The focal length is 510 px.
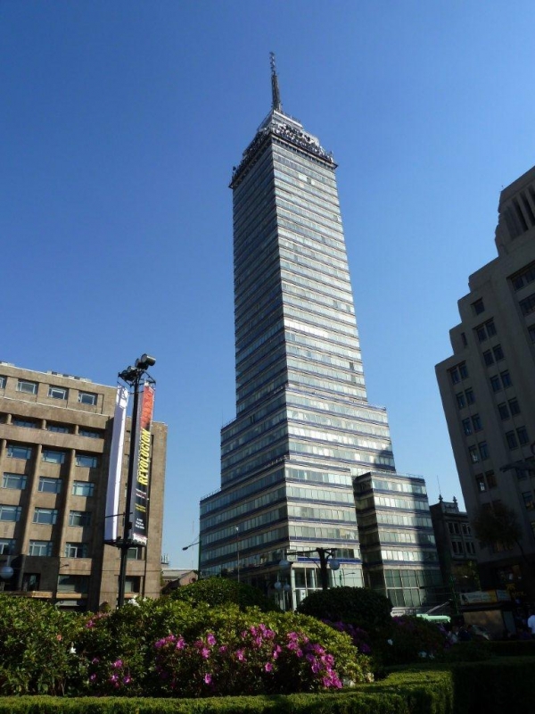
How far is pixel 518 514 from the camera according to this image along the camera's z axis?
53.6 metres

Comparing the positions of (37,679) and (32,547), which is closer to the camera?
(37,679)

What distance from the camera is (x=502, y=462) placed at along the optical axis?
5678 centimetres

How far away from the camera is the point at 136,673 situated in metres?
10.8

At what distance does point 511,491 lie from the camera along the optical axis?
55.0m

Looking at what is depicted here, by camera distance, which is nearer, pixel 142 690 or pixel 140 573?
pixel 142 690

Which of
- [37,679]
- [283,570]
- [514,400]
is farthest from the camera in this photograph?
[283,570]

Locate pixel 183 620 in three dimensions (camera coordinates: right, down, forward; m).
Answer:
(-1.95, 6.08, 11.83)

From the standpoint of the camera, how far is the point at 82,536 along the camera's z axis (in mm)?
41625

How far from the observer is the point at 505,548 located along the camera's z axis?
53.8 metres

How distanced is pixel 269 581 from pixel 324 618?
214 feet

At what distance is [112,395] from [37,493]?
38.4 feet

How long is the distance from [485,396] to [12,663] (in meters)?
58.7

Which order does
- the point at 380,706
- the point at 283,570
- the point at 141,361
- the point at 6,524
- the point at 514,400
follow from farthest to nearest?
the point at 283,570 > the point at 514,400 > the point at 6,524 > the point at 141,361 > the point at 380,706

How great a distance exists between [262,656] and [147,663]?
8.31 ft

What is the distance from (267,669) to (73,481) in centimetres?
3665

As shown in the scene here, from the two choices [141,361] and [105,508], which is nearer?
[141,361]

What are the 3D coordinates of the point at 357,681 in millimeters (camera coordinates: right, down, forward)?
(1975, 7144, 11289)

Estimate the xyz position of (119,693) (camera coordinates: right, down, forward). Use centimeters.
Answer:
(-304, 694, 1056)

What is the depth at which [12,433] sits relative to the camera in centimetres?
4175

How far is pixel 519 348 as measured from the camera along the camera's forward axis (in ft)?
186

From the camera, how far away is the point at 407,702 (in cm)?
923

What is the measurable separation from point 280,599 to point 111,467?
4955 cm
